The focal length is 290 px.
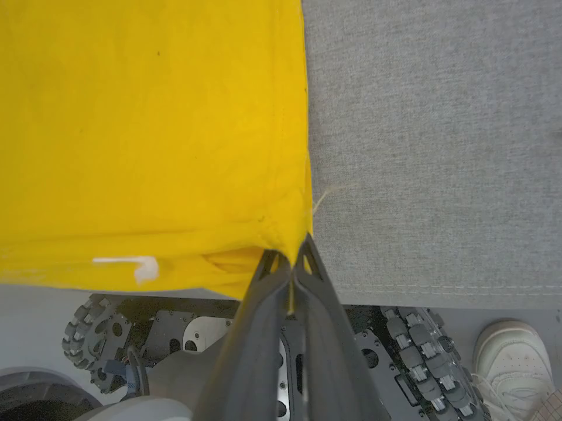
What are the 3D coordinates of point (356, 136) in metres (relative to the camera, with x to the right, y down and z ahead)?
(0.038, -0.037, 0.144)

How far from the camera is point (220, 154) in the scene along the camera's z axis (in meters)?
0.162

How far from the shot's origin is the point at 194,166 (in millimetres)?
167

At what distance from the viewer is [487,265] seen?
0.141m

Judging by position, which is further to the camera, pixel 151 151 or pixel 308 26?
pixel 151 151

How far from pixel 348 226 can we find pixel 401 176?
0.120ft

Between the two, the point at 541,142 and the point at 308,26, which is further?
the point at 308,26

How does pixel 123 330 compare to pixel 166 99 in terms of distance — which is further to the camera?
pixel 123 330

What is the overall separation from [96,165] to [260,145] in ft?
0.367

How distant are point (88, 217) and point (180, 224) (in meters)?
0.071

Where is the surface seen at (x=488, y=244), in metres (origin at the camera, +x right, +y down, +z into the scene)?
(0.100, 0.016, 0.138)

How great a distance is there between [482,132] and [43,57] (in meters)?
0.263

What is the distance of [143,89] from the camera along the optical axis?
0.166m

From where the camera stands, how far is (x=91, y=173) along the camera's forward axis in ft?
0.609

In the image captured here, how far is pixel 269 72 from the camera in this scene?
0.147 meters

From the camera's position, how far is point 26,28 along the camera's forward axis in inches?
7.29

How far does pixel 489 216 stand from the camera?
0.132 metres

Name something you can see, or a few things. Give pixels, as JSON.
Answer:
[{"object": "pale shoe", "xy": [514, 356]}]
